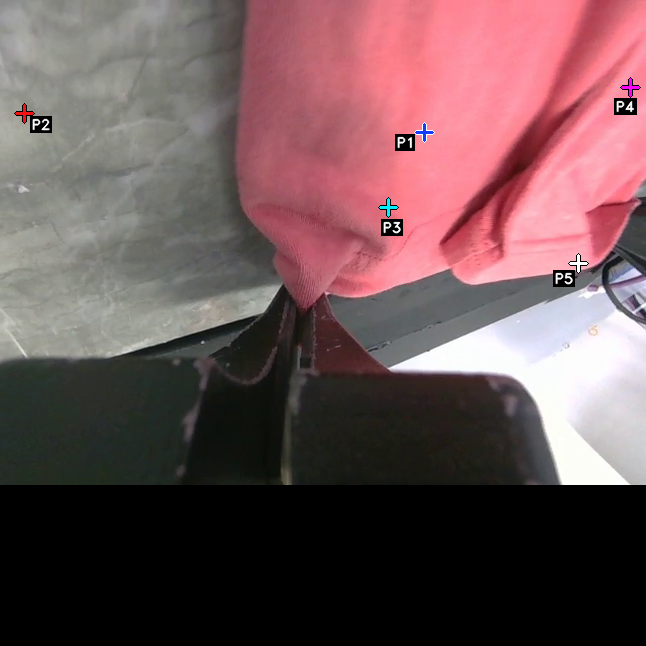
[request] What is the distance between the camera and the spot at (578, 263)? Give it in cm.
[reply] approximately 19.8 cm
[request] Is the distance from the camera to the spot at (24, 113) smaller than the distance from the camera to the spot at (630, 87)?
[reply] yes
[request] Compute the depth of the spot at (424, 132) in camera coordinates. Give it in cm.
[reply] approximately 11.6 cm
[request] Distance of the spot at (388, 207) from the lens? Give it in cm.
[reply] approximately 13.1 cm
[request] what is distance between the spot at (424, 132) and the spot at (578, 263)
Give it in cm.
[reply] approximately 13.6 cm
